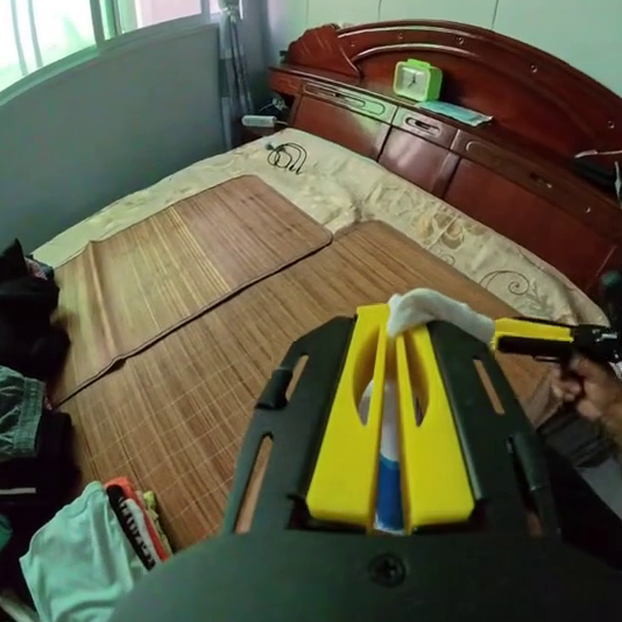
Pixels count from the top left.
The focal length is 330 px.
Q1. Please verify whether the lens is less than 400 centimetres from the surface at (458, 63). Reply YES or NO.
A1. YES

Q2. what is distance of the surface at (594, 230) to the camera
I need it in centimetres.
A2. 116.1 centimetres

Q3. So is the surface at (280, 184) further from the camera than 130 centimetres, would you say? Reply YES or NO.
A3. YES

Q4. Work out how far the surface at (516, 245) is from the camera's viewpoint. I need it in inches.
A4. 57.7 inches

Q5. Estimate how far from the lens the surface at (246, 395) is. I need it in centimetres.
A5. 116.6 centimetres

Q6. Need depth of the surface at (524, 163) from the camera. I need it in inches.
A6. 54.1 inches

